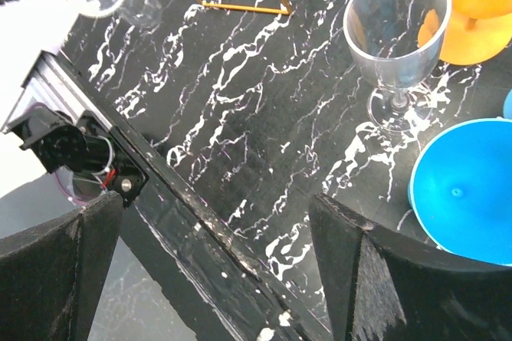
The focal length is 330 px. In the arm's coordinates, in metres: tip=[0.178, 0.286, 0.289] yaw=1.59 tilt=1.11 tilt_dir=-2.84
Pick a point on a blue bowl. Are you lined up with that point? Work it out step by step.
Blue bowl: at (482, 184)
Going straight down, the gripper lands at: (336, 207)
Error right in the picture ≈ 0.131 m
Error up in the picture ≈ 0.014 m
Picture right, in the arm's axes = (cos(yaw), sin(yaw)) = (cos(1.59), sin(1.59)) = (-0.019, 1.000)
Picture up, in the arm's axes = (-sin(yaw), cos(yaw)) = (-1.000, -0.019)
Move = error right × picture right + error up × picture up = 0.131 × (-0.019, 1.000) + 0.014 × (-1.000, -0.019) = (-0.016, 0.131) m
New position = tip + move = (0.178, 0.286) + (-0.016, 0.131) = (0.162, 0.417) m
Length of the move = √((-0.016)² + 0.131²) = 0.132 m
Lined up (within 0.02 m)? 0.132 ≥ 0.02, so no
